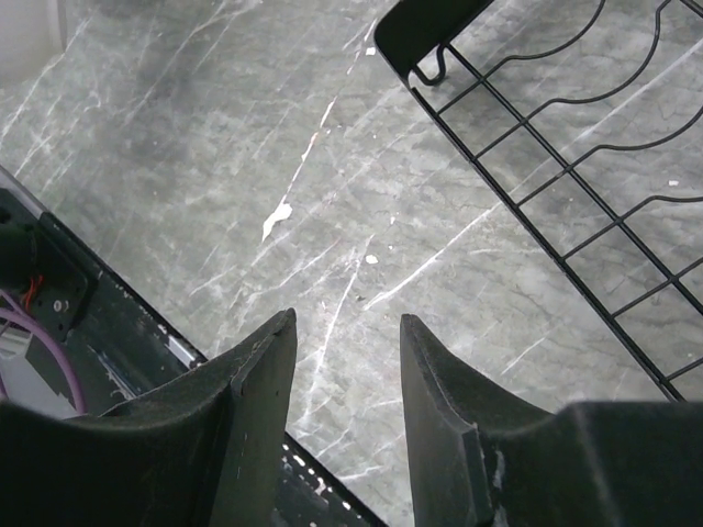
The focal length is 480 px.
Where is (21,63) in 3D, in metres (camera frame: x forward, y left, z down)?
(0.314, 0.216, -0.131)

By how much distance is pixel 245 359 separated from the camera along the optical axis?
101 mm

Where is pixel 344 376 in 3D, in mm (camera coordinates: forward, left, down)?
(313, 5, 74)

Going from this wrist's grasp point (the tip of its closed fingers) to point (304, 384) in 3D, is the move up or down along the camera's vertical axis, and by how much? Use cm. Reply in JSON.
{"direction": "down", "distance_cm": 6.5}

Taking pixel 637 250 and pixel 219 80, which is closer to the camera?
pixel 637 250

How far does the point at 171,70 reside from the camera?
413mm

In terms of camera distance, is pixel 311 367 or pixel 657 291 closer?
pixel 657 291

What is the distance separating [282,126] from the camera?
352mm

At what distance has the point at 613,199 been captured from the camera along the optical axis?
247 millimetres

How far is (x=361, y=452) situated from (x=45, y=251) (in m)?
0.361

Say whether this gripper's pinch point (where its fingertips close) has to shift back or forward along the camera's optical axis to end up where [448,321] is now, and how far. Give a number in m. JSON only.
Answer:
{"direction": "forward", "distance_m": 0.134}

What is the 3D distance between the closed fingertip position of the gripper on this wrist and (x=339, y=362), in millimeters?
173

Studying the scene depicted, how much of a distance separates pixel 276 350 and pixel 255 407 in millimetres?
22

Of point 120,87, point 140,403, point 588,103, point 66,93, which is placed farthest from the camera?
point 66,93

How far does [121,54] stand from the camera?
0.448 metres

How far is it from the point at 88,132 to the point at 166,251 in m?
0.165

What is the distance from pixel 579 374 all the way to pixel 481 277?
7.3cm

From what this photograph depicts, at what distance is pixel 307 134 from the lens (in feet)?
1.122

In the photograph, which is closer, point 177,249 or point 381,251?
point 381,251

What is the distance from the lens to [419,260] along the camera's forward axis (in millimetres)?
295

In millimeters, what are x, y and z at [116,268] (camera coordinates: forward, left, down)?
(426, 208, 4)

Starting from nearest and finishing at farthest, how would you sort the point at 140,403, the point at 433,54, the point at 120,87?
the point at 140,403 < the point at 433,54 < the point at 120,87

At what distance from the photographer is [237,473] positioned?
8.2cm

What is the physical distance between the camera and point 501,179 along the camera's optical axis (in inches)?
10.85

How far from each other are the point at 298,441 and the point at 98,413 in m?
0.203

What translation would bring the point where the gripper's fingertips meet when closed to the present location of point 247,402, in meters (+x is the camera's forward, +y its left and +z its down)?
(-0.062, 0.017, 0.007)
